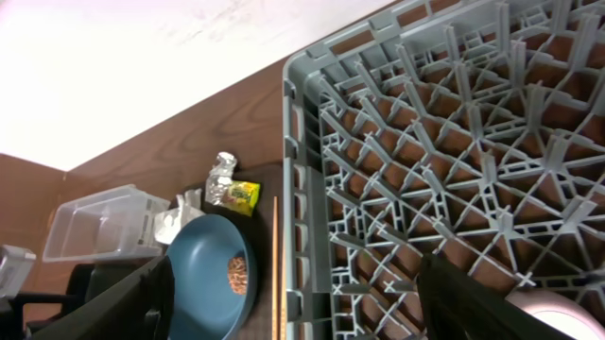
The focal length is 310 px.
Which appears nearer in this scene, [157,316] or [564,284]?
[157,316]

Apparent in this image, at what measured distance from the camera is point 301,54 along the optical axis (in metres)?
0.440

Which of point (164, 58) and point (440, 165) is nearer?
point (440, 165)

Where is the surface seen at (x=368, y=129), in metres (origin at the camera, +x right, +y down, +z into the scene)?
(0.100, -0.056, 0.446)

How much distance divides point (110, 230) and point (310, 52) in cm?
65.2

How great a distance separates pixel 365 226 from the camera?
1.284 feet

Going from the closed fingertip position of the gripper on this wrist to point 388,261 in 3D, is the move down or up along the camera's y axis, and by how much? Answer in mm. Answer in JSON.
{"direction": "down", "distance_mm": 75}

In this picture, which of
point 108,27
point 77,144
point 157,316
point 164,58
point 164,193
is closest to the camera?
point 157,316

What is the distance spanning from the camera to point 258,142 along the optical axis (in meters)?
0.572

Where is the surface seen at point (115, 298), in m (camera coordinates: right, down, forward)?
(-0.042, 0.030, 0.070)

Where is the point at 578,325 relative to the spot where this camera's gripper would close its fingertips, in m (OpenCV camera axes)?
(0.181, 0.067, 0.103)

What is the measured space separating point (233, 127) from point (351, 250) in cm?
36.3

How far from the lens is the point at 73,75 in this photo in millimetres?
628

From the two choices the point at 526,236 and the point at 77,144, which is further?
the point at 77,144

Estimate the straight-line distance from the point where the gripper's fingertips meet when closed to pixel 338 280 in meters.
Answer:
0.318

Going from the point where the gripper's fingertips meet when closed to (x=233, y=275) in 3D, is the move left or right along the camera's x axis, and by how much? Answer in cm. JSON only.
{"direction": "left", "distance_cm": 10.1}

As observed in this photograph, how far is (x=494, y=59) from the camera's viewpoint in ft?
1.214

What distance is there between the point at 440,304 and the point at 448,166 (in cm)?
31.6

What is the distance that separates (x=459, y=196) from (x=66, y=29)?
2.222 feet

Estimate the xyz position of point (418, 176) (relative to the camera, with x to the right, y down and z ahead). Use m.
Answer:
(0.145, 0.009, 0.375)

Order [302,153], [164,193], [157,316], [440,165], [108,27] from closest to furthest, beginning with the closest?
[157,316], [440,165], [302,153], [108,27], [164,193]

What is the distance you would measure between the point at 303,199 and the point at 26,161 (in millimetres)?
1023

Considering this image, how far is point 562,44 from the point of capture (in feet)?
1.118

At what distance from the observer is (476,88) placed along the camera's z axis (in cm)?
37.2

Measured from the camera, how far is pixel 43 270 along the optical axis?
878mm

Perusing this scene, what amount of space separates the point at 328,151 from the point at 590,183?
0.259 meters

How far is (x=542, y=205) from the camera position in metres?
0.300
